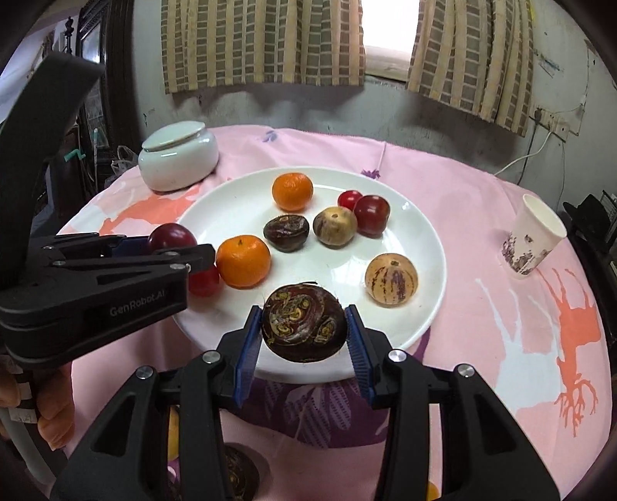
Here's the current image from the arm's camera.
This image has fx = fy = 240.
estimated 3D distance, the point at column 469, row 229 to the point at column 409, row 278: 17.4 cm
estimated 3D distance, the point at column 106, row 215 to the point at column 442, row 173: 56.5 cm
estimated 3D distance, the point at column 145, row 361 to the point at column 211, row 124: 114.7 cm
lens-to-point at column 442, row 173 distance: 34.9 cm
